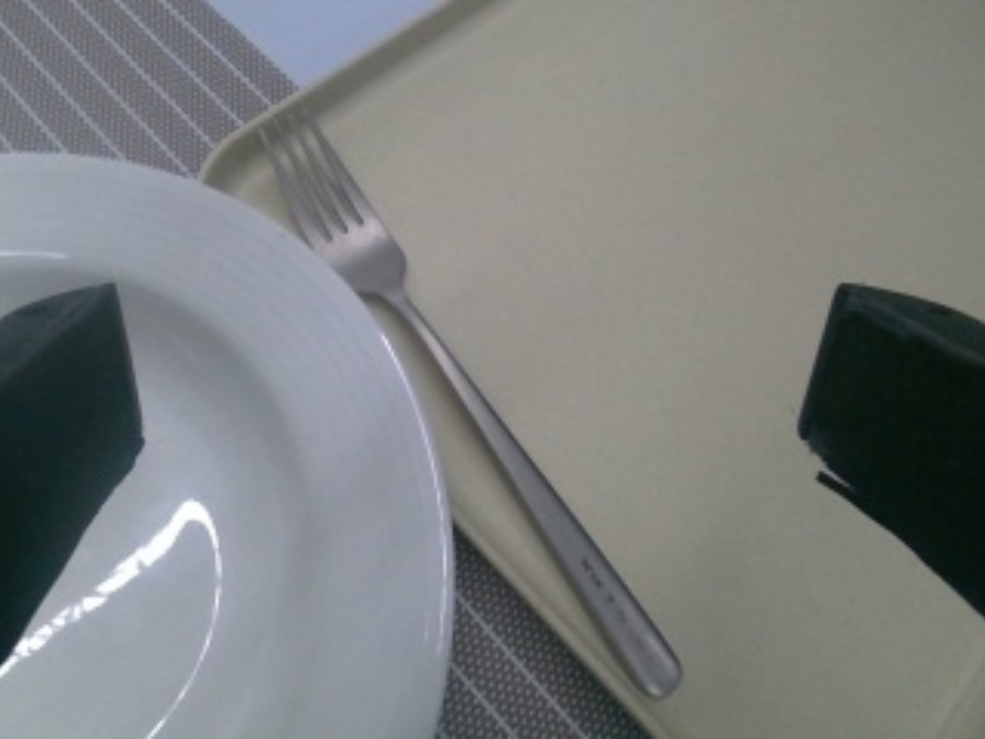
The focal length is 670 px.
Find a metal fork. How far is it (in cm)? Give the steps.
Location: (340, 223)
Endpoints: (272, 125), (660, 695)
Apparent span = sqrt((660 - 272)^2 + (695 - 125)^2) = 690 px
Real span: about 20.5 cm
Depth = focal length * real span / apparent span = 670 * 20.5 / 690 = 19.9 cm
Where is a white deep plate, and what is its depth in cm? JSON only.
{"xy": [244, 617], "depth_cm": 16.3}
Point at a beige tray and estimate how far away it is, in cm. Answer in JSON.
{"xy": [641, 164], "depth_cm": 23.2}
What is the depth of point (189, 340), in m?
0.178
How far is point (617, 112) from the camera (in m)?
0.240
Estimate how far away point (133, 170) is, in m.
0.180
